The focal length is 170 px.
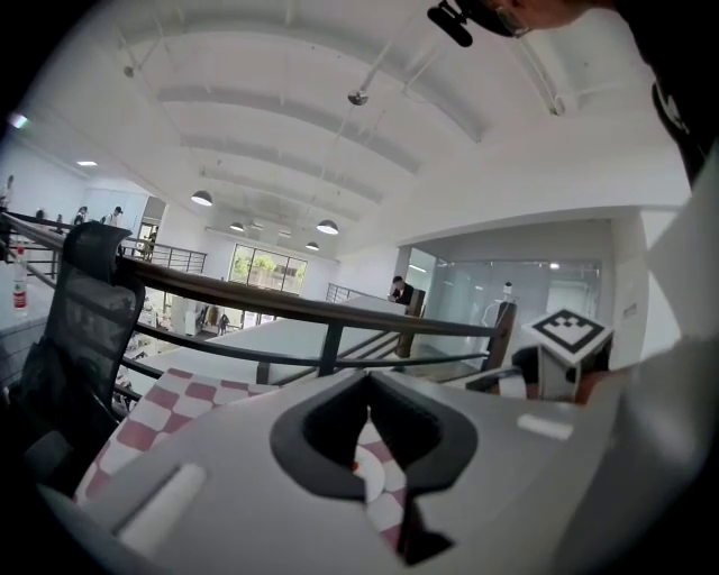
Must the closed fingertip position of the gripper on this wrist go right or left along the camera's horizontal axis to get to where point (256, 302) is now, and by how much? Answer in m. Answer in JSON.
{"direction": "left", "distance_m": 0.341}

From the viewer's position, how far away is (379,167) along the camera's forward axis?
3058 millimetres

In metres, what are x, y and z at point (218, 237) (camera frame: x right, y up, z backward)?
(-4.626, 1.622, -4.385)

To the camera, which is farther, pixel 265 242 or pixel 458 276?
pixel 265 242

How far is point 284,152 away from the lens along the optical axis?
289.5 centimetres

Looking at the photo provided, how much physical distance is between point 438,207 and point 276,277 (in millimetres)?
4746

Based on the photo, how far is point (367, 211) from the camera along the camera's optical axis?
4.60 meters

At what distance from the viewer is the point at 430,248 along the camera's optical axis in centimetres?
386.1

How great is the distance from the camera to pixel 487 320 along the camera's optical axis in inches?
126.36

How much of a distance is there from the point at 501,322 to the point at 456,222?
138.1 cm

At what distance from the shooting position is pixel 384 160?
2.80 meters

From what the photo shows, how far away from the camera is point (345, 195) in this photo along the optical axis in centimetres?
401.5

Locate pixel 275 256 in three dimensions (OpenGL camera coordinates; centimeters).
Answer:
(-273.4, 98.7, -497.7)

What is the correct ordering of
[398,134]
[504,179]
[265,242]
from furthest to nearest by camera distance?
[265,242] → [398,134] → [504,179]

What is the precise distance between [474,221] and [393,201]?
7.415 feet

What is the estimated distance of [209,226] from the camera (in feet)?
13.57

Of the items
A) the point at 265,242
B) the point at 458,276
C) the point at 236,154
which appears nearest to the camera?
the point at 236,154

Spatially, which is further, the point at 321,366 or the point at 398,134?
the point at 398,134

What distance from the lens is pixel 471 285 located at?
3719mm

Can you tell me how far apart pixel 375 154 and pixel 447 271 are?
3.39 m

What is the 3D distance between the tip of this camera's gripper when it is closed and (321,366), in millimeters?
579

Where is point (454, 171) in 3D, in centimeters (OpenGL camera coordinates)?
(139.3, 176.9, -208.8)

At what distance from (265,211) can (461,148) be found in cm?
540.2

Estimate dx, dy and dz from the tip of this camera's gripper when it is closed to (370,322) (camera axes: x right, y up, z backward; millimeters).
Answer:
(23, -86, -551)

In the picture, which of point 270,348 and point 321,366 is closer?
point 321,366

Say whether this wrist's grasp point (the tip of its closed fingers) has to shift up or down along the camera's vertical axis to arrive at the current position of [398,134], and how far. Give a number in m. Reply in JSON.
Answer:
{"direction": "up", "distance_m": 2.587}

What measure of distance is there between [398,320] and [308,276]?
16.401 ft
